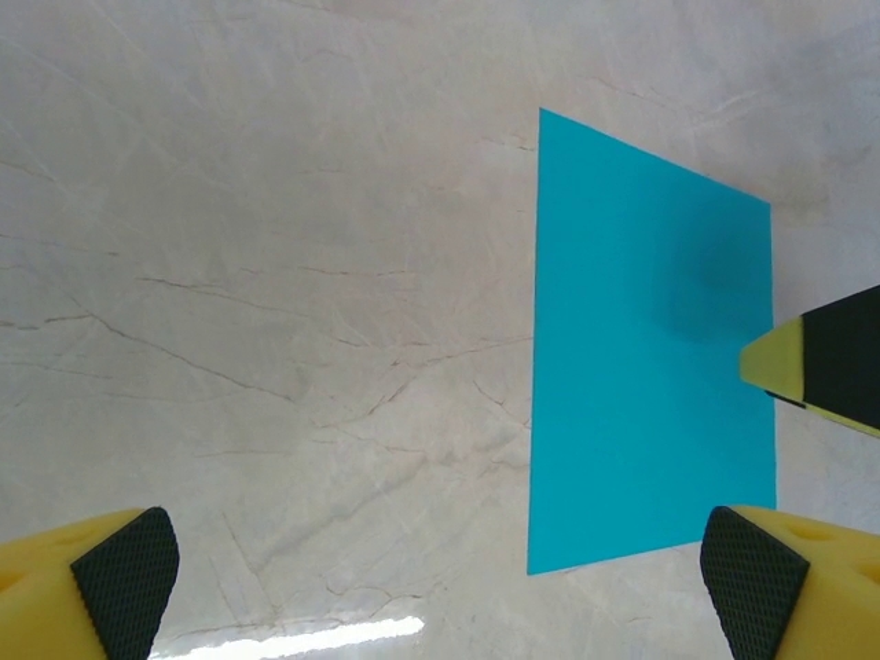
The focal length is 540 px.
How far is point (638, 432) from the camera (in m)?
0.26
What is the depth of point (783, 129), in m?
0.35
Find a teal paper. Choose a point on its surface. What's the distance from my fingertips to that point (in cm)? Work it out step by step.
Where the fingertips would meet: pixel (436, 536), depth ≈ 9.3 cm
Teal paper: pixel (652, 436), depth ≈ 26.1 cm
Forward = object depth − fingertip depth = 26.1 − 9.3 = 16.8 cm
Right of the fingertips ≈ 10.6 cm
Down from the fingertips ≈ 1.6 cm
Straight-line distance = √(forward² + right² + down²) = √(16.8² + 10.6² + 1.6²) = 19.9 cm
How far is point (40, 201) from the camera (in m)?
0.14
